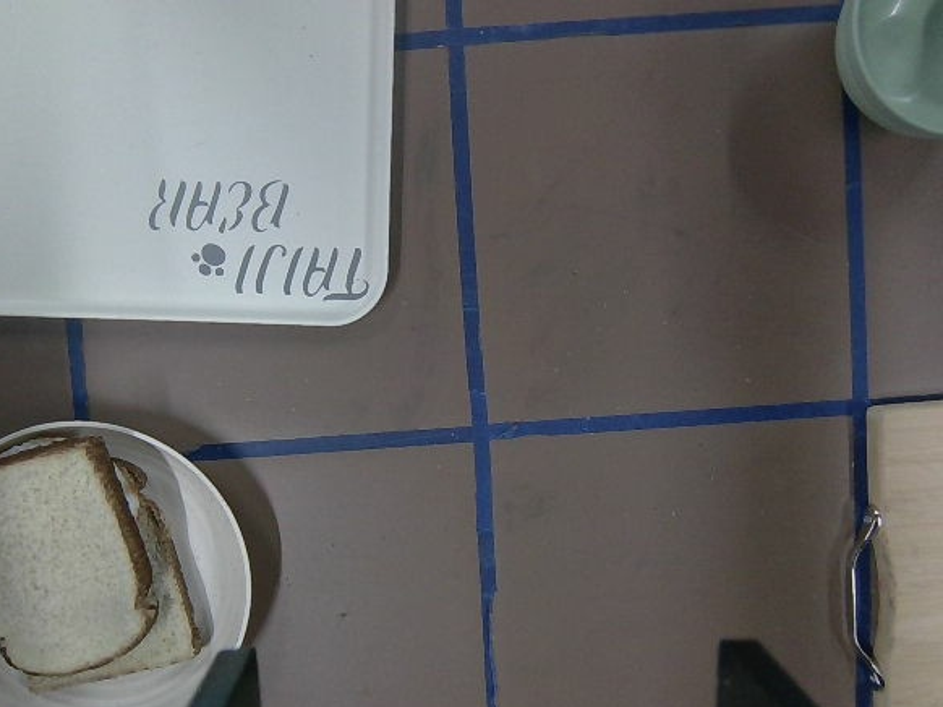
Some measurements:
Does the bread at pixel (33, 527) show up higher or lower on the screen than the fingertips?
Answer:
higher
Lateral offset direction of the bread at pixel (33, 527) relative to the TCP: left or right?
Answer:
left
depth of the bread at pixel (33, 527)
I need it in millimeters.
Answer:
428mm
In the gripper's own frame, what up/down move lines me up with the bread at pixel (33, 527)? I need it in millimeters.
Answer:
down by 50mm
